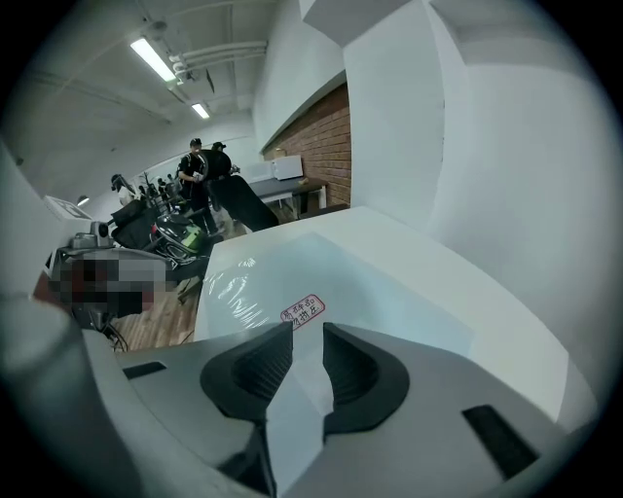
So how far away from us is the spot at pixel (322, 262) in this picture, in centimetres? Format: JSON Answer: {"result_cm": 33.2}
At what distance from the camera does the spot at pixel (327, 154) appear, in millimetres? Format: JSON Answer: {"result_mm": 1093}
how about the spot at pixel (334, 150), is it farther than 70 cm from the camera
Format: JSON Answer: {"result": true}
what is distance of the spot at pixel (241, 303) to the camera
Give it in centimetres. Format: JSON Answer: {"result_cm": 25.8}
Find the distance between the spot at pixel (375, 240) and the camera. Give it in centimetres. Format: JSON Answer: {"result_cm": 37.8}
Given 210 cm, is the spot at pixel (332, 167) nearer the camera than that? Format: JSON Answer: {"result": true}
